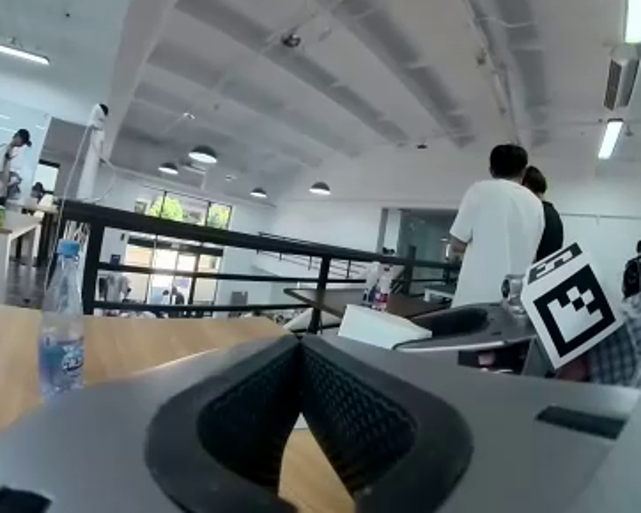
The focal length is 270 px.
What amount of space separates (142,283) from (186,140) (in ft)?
14.962

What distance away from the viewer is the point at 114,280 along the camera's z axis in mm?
6628

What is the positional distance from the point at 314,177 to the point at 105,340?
20.546 ft

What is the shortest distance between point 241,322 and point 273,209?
6.169 metres

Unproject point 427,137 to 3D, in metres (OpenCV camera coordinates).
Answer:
(2.225, -2.358, 4.891)

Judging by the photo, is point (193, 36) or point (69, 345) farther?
point (193, 36)

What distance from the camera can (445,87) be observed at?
10.698 ft

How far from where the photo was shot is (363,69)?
331.6 centimetres

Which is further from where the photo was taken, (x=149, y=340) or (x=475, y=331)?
(x=149, y=340)

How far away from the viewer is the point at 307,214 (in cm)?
632.4

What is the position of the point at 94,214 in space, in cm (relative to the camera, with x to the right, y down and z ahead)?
(-89.0, -13.1, 84.3)

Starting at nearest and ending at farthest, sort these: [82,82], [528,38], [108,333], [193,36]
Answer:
[108,333], [528,38], [193,36], [82,82]

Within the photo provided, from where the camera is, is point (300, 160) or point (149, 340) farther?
point (300, 160)

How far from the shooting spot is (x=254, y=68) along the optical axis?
3.506m

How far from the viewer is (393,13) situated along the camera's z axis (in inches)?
82.25

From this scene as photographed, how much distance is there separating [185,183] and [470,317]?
6880 mm

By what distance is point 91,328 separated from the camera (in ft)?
1.592

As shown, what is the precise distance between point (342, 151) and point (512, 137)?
3.496 metres

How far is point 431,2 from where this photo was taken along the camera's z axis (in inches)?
71.89

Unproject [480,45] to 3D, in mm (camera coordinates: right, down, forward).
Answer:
(1916, -2323, 2231)

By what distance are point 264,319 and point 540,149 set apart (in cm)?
571.6

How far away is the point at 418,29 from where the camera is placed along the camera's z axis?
2.248 m

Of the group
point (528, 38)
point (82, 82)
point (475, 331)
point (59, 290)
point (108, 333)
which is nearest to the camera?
point (475, 331)
